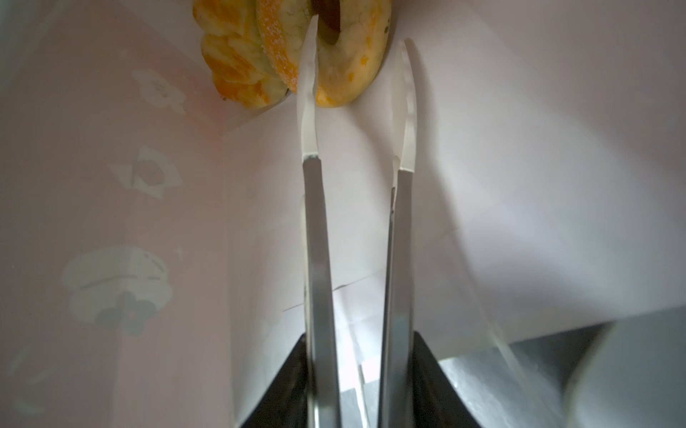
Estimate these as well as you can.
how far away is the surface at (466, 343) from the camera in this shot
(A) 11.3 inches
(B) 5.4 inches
B
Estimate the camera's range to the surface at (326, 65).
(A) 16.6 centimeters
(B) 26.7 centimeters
A
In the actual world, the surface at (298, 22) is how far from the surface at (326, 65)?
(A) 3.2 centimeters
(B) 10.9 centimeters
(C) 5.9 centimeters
A
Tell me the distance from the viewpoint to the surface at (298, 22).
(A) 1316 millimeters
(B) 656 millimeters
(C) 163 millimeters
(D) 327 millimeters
C
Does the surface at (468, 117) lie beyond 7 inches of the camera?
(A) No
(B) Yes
A
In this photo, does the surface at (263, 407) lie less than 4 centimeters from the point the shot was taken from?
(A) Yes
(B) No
B
